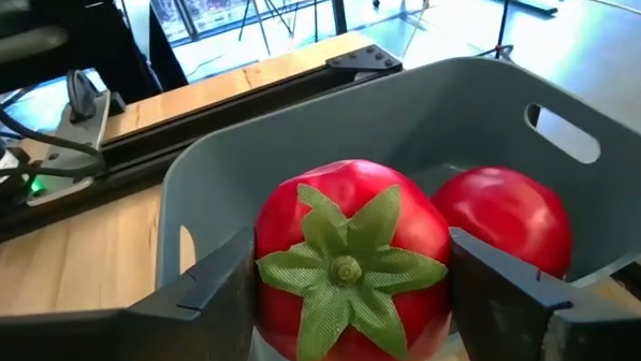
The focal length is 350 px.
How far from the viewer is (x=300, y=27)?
9.200ft

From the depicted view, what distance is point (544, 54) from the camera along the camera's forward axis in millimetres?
2057

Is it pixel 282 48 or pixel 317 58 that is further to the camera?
pixel 282 48

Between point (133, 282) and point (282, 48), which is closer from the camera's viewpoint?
point (133, 282)

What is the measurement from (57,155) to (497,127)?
0.37m

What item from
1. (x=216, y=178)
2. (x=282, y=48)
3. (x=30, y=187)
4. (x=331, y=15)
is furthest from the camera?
(x=331, y=15)

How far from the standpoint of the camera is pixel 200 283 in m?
0.07

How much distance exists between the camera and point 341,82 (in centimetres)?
36.4

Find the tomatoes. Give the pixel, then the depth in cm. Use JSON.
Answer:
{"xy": [353, 263], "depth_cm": 8.6}

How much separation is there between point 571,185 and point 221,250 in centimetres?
17.2

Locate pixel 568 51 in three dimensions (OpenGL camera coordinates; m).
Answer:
(1.481, 0.772, -2.038)

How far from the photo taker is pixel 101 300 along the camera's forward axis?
0.23m

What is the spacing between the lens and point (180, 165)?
0.19 meters

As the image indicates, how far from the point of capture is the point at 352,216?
0.09 meters

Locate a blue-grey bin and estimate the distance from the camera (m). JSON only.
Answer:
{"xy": [301, 142], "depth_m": 0.220}

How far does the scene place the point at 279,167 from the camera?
226 millimetres

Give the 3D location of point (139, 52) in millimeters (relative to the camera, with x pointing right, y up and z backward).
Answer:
(-285, 202, -552)

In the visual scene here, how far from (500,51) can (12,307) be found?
2.46m

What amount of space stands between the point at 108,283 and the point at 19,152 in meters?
0.18
